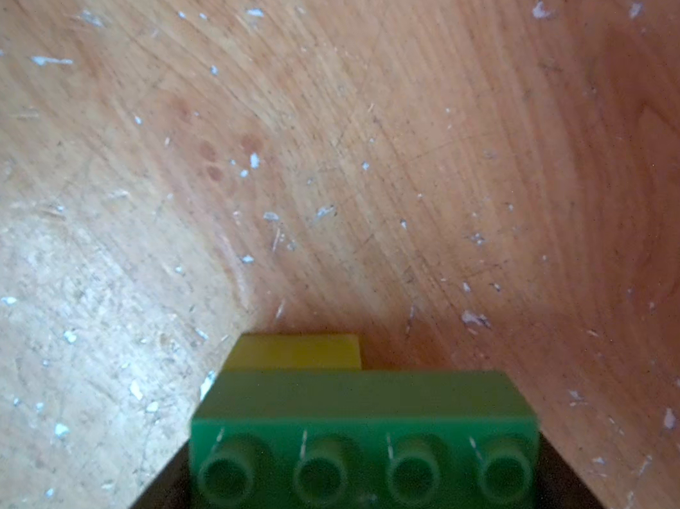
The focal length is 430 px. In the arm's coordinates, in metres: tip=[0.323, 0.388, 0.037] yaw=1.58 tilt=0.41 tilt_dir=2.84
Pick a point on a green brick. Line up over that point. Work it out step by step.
Green brick: pixel (364, 477)
Going straight down, the gripper lands at: (370, 455)
Error right in the image ≈ -0.004 m
Error up in the image ≈ 0.010 m (as if seen from straight overhead; perspective puts the point's pixel below the landing spot)
Image right, in the arm's axes = (cos(yaw), sin(yaw)) = (cos(1.58), sin(1.58)) = (-0.009, 1.000)
Image up, in the arm's axes = (-sin(yaw), cos(yaw)) = (-1.000, -0.009)
Move = error right · image right + error up · image up = -0.004 · (-0.009, 1.000) + 0.010 · (-1.000, -0.009) = (-0.010, -0.004) m
Target = tip + move = (0.323, 0.388) + (-0.010, -0.004) = (0.313, 0.384) m
Distance to move = √((-0.010)² + (-0.004)²) = 0.011 m
Lined up before the move (within 0.02 m)? 0.011 < 0.02, so yes
